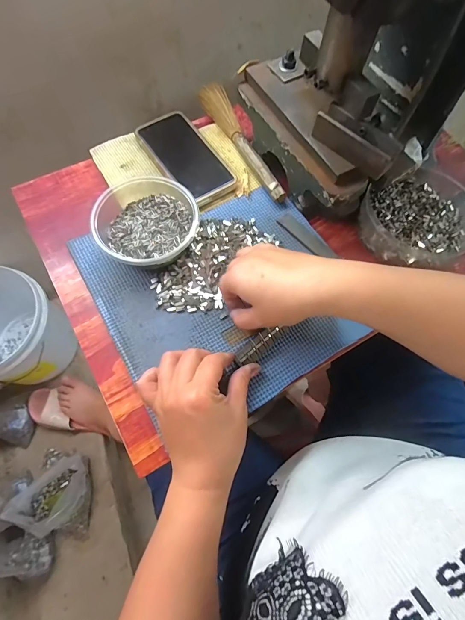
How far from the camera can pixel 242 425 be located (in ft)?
0.968

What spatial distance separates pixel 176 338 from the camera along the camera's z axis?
0.357m

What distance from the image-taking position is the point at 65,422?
90.2 cm

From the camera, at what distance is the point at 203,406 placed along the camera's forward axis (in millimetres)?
266

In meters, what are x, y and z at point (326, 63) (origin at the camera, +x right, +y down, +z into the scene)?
(0.094, -0.245, 0.328)

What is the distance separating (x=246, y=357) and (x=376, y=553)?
185 mm

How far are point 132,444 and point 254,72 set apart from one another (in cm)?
45.6

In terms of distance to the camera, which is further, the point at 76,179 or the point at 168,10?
the point at 168,10

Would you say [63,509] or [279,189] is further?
[63,509]

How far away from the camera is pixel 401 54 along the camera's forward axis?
366 millimetres

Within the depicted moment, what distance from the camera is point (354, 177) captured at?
1.187 feet

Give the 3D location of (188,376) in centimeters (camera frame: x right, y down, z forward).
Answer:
(-3.8, 5.8, 28.5)

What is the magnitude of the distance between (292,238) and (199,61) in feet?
1.282

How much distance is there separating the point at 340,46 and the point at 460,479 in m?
0.369

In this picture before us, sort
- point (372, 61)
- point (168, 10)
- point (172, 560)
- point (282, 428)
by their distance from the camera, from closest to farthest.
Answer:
point (172, 560) → point (372, 61) → point (168, 10) → point (282, 428)

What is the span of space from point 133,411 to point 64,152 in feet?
1.755

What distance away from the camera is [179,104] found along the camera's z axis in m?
0.605

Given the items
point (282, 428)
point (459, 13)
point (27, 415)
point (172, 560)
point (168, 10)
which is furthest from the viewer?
point (282, 428)

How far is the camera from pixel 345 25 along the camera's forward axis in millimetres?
297

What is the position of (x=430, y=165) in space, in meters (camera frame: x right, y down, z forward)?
(0.266, -0.194, 0.445)

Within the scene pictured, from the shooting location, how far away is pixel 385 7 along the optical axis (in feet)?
0.875

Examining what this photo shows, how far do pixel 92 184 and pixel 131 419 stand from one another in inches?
12.41
